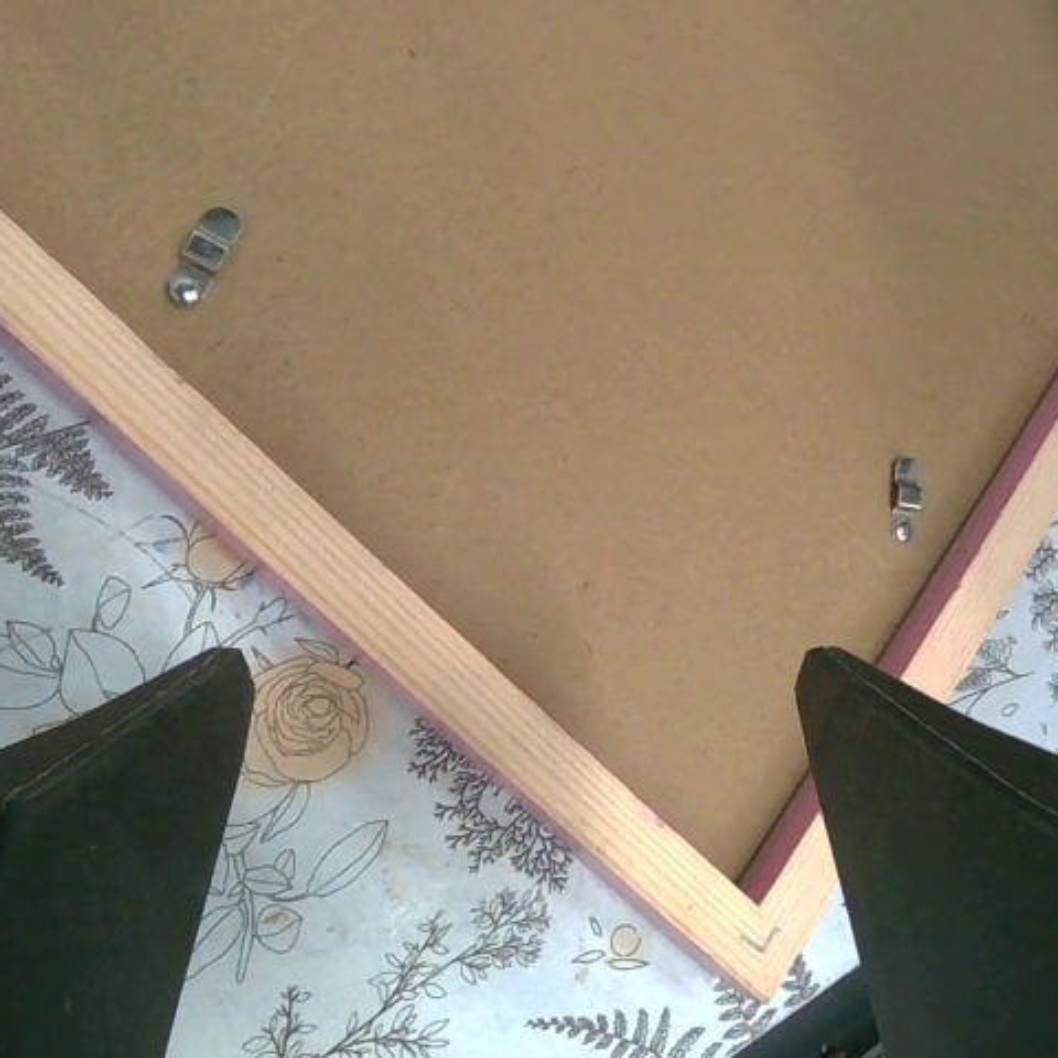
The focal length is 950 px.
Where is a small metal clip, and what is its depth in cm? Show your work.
Pixel: (217, 232)
Opposite edges: (178, 305), (226, 209)
Size in pixels = √((226 − 178)² + (305 − 209)²) = 107 px
Actual size ≈ 2.3 cm
Depth = focal length × actual size ÷ size in pixels = 950 × 2.3 ÷ 107 = 20.4 cm
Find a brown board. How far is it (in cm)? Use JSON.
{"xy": [677, 254], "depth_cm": 23.6}
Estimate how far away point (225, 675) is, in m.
0.135
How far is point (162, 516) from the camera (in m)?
0.191
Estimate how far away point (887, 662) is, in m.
0.242
